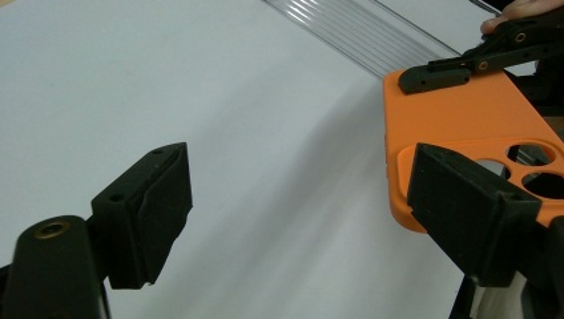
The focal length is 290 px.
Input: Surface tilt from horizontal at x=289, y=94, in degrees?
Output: 0°
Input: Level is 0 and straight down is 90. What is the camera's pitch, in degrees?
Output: 63°
